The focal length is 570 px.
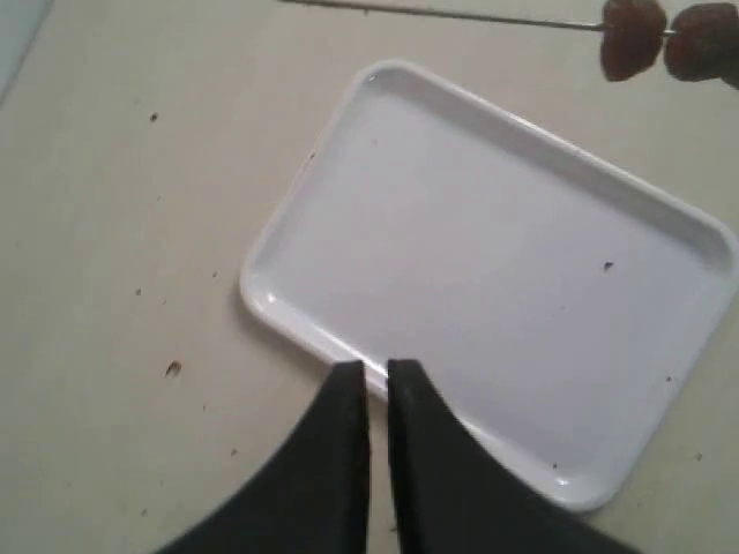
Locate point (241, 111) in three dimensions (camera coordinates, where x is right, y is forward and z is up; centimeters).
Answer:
(-8.4, 38.4, 9.4)

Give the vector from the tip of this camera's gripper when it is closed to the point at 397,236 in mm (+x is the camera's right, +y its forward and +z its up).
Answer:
(18, 243, 41)

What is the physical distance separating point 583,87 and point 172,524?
361 mm

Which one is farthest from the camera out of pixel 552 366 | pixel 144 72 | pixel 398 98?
pixel 144 72

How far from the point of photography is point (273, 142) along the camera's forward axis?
1.244 feet

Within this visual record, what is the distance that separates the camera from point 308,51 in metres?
0.383

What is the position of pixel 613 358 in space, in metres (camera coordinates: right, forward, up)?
(0.147, 0.342, -0.064)

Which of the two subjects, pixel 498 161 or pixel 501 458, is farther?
pixel 498 161

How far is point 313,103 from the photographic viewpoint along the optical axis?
0.379 m

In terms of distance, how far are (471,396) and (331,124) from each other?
29.7 centimetres

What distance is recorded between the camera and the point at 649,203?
347 mm

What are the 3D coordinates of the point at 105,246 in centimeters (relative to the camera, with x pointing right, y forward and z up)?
(-17.6, 38.6, 0.3)

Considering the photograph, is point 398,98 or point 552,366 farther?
point 398,98

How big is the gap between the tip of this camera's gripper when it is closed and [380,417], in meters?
0.242

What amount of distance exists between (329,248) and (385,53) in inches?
5.28

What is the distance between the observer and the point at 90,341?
38.0 centimetres

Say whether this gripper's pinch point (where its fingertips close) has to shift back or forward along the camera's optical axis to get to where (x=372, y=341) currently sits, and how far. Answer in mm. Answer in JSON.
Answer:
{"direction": "forward", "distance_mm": 238}

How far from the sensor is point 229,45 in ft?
1.277

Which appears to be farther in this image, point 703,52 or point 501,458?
point 703,52

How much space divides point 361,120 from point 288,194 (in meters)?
0.068

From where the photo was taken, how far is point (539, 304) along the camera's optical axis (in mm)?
350

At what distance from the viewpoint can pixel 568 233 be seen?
35.2 cm

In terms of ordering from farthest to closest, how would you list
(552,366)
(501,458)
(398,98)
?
(398,98) → (552,366) → (501,458)

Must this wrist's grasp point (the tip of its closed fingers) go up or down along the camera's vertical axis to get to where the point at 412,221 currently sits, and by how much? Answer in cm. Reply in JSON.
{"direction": "up", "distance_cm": 5.1}

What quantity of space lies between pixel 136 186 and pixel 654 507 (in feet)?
1.247

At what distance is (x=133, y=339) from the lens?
1.236 ft

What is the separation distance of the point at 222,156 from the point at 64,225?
0.119m
